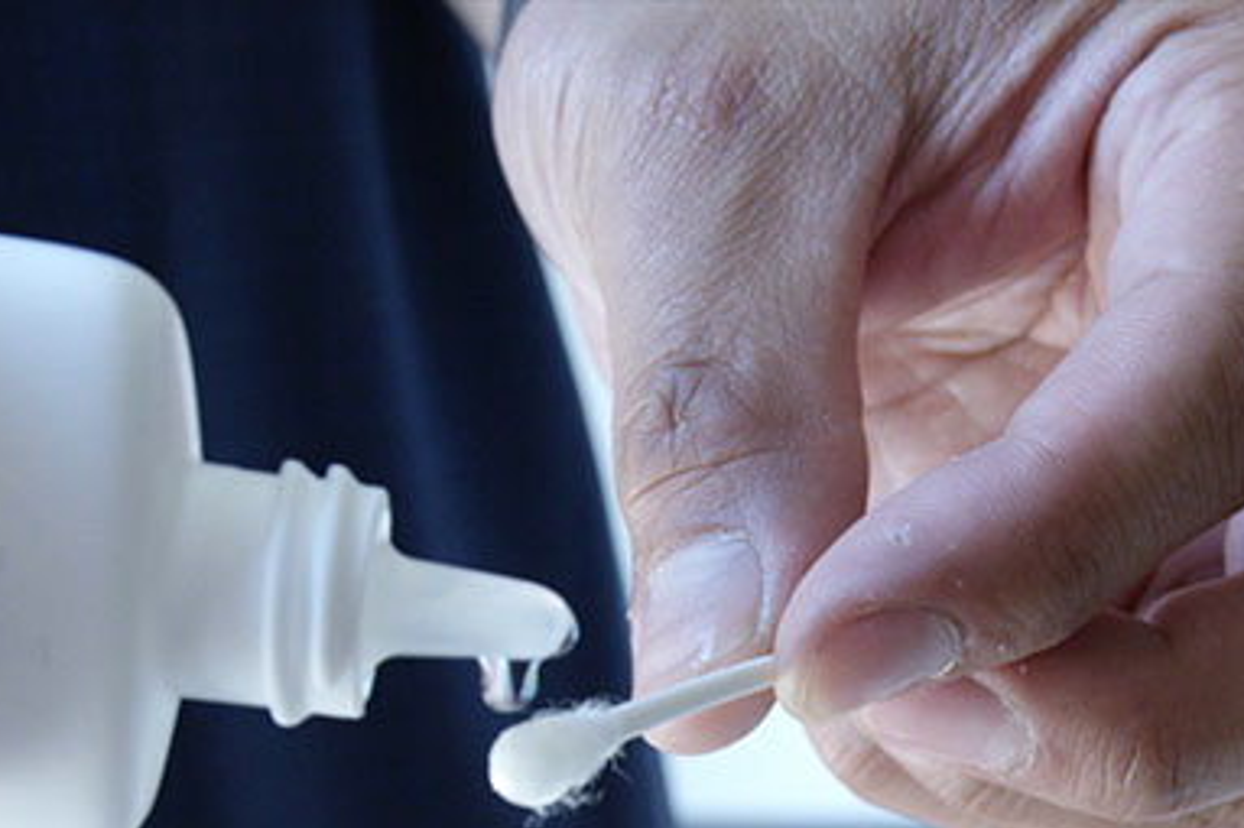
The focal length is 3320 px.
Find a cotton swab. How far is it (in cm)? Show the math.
Pixel: (605, 735)
Opposite edges: (495, 780), (771, 664)
Apparent size = √((771 − 495)² + (780 − 664)²) = 299 px
Real size ≈ 2.3 cm
Depth = focal length × real size / apparent size = 3320 × 2.3 / 299 = 25.5 cm
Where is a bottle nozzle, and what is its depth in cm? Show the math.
Pixel: (459, 612)
Opposite edges: (362, 602), (576, 628)
Apparent size = √((576 − 362)² + (628 − 602)²) = 216 px
Real size ≈ 1.6 cm
Depth = focal length × real size / apparent size = 3320 × 1.6 / 216 = 24.6 cm
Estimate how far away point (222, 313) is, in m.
0.32
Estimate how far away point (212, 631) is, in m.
0.24
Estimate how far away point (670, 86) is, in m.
0.29
